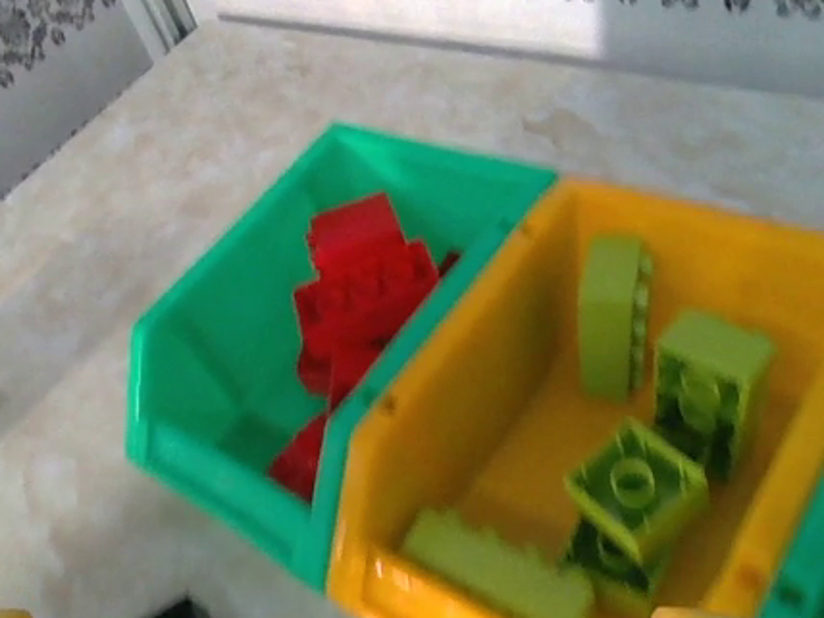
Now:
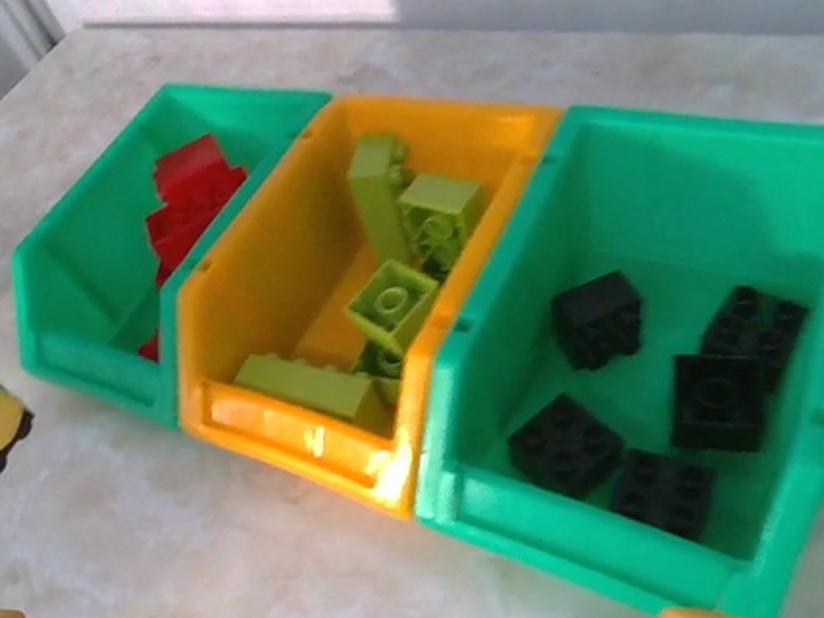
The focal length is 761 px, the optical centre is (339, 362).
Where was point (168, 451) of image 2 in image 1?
[295, 600]
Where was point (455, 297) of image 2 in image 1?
[772, 537]
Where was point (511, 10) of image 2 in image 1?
[756, 64]
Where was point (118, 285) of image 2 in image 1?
[248, 363]
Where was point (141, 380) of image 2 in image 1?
[279, 517]
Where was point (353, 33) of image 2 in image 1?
[544, 67]
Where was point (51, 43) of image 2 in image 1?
[180, 33]
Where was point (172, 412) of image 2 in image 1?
[319, 575]
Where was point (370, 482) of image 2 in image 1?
out of view
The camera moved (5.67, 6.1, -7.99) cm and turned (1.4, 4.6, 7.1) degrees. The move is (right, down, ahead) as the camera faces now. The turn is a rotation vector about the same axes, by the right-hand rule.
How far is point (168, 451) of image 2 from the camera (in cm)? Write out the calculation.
Match in image 1: (295, 600)
Lens distortion: small
With the camera's turn undone = (295, 600) rotated by (-1.4, -4.6, -7.1) degrees = (264, 630)
Parallax in y = 630 - 451 = 179 px
Pixels from centre = 630 - 362 = 268 px
Depth = (focal length * move down - pixels from centre * move ahead) / parallax = (761 * 6.1 - 268 * (-7.99)) / 179 = (4642.1 - (-2141.32)) / 179 = 6783.42 / 179 = 37.9 cm
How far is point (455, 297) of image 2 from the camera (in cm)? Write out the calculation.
Match in image 1: (772, 537)
Lens distortion: small
With the camera's turn undone = (772, 537) rotated by (-1.4, -4.6, -7.1) degrees = (715, 500)
Parallax in x = 715 - 455 = 260 px
Pixels from centre = 715 - 339 = 376 px
Depth = (focal length * move right - pixels from centre * move ahead) / parallax = (761 * 5.67 - 376 * (-7.99)) / 260 = (4314.87 - (-3004.24)) / 260 = 7319.11 / 260 = 28.2 cm
